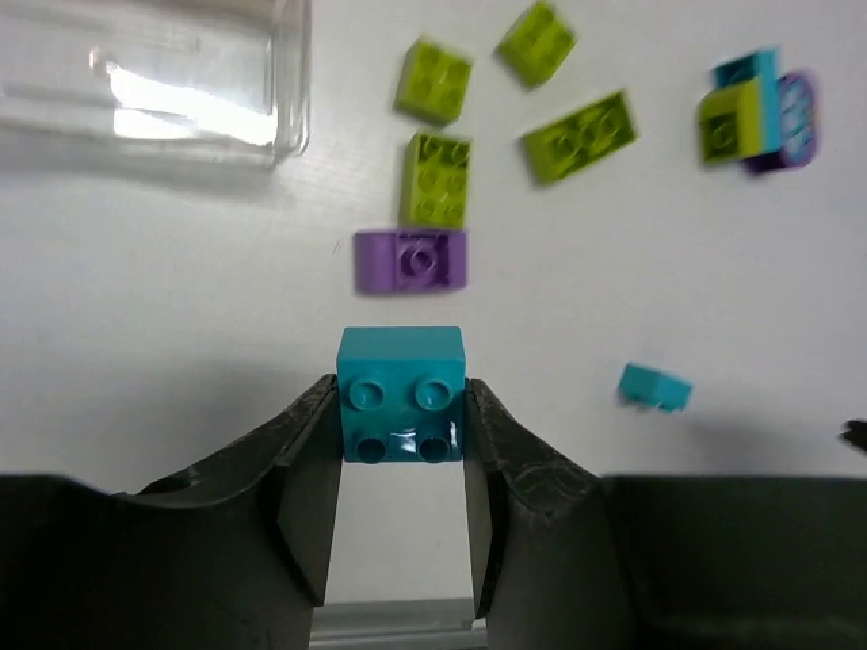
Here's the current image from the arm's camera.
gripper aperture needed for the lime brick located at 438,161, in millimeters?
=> About 34 millimeters.
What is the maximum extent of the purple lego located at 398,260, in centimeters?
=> About 6.0 centimeters.
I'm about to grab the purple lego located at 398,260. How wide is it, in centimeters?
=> About 3.2 centimeters.
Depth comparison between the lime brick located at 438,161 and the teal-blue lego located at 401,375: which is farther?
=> The lime brick.
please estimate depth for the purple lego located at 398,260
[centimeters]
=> About 27.5 centimeters.
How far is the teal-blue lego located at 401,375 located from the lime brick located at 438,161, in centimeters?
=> About 18.3 centimeters.
